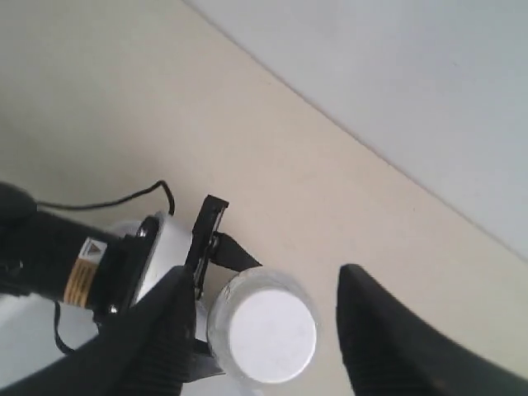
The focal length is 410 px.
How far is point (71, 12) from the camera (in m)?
0.556
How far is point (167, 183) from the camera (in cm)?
44.9
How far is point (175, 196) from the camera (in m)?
0.443
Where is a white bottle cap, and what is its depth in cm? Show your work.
Pixel: (272, 326)
Edges: (228, 336), (316, 336)
Apparent size = 316 - 228 = 88 px
True size: about 3.4 cm
Distance from the camera = focal length * true size / apparent size = 410 * 3.4 / 88 = 15.8 cm
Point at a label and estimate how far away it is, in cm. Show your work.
Pixel: (92, 251)
Edges: (72, 304), (96, 240)
Apparent size = sqrt((96 - 72)^2 + (304 - 240)^2) = 68 px
True size: about 4.6 cm
Distance from the camera = focal length * true size / apparent size = 410 * 4.6 / 68 = 27.7 cm
